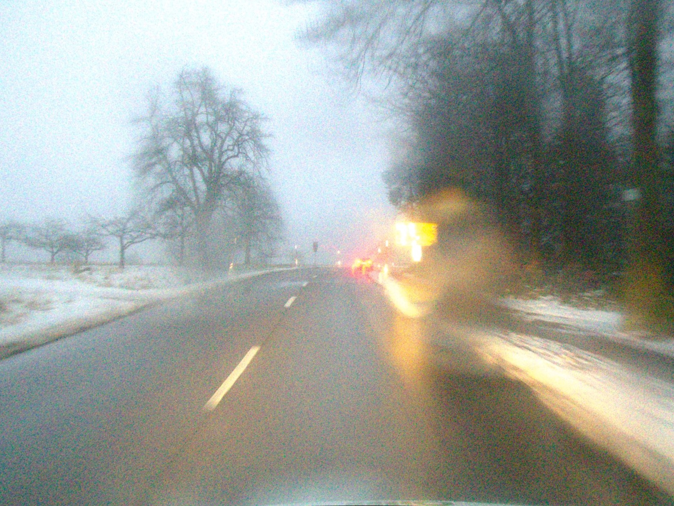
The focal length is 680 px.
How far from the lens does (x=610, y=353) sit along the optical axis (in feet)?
34.3

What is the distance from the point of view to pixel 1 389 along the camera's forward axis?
774 centimetres

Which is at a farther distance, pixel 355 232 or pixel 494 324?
pixel 355 232

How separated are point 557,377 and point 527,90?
1602 centimetres

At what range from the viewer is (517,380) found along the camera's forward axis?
8.27m

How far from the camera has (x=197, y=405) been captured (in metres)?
6.81

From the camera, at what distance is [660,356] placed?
10.4 m

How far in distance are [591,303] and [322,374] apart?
15073mm

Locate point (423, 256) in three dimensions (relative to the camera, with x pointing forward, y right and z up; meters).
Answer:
(54.61, 7.02, -0.23)

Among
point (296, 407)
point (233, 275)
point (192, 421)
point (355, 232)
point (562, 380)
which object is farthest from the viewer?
point (355, 232)

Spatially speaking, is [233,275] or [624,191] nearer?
[624,191]

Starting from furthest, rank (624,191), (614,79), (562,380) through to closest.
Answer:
(614,79) → (624,191) → (562,380)

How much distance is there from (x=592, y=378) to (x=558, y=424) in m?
1.95

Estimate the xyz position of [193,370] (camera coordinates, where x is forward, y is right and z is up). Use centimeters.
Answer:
(884, -185, -143)

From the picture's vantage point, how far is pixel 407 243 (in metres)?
54.7

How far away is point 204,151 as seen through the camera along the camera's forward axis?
179 ft

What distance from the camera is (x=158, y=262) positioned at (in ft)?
131

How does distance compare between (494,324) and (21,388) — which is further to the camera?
(494,324)

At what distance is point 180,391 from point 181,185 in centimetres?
4692

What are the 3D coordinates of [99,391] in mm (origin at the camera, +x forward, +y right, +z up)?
(7585, -2607, -1448)

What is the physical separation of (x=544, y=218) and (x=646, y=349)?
1748 centimetres

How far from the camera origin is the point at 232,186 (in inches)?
2043

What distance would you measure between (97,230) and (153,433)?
1247 inches
